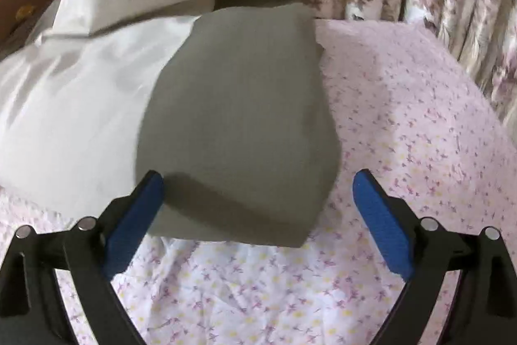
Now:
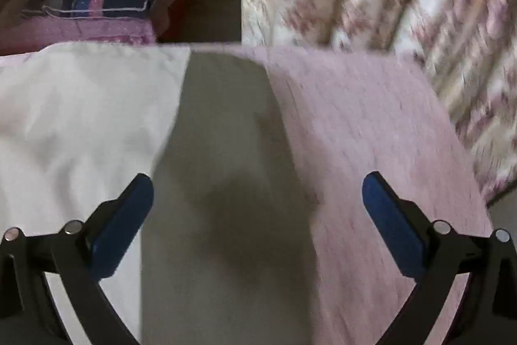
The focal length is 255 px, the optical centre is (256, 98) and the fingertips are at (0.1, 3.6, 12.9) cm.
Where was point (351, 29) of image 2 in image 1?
[360, 0]
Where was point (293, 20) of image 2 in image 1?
out of view
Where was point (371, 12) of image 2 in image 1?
out of view
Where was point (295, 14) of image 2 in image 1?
out of view
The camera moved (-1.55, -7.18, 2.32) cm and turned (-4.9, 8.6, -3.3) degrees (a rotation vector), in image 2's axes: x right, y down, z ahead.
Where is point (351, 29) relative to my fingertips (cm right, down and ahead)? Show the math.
Same point in image 1: (360, 0)
Lens distortion: too large to triangulate
Estimated depth ≈ 31.5 cm
Right of the camera ≈ 12.7 cm
Down from the camera ≈ -9.2 cm
From the fingertips = (right, down, depth) - fingertips = (12.7, -9.2, 31.5) - (0.1, 3.6, 12.9) = (12.6, -12.8, 18.6) cm
Between the fingers? no
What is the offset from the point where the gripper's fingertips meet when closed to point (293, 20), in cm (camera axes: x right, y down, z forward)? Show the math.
Same point in image 1: out of view, so can't triangulate
Estimated depth ≈ 30.6 cm
Right of the camera ≈ 4.6 cm
Down from the camera ≈ -9.8 cm
From the fingertips = (right, down, depth) - fingertips = (4.6, -9.8, 30.6) - (0.1, 3.6, 12.9) = (4.5, -13.4, 17.7) cm
Between the fingers? no
